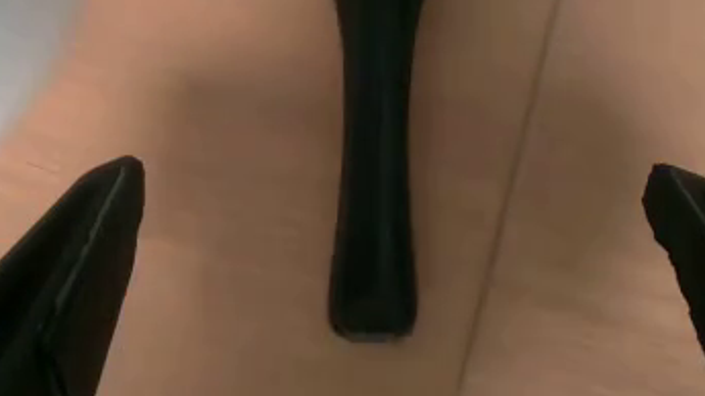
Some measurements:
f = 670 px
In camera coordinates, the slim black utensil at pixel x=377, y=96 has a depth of 15.1 cm.
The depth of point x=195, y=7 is 17.0 cm.
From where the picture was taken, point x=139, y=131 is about 16.4 cm away.
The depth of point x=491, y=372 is 15.4 cm.
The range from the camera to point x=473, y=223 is 16.0 cm.
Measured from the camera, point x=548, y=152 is 16.5 cm away.
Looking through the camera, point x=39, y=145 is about 16.2 cm away.
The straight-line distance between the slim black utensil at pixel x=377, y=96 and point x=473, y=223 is 3.8 cm.
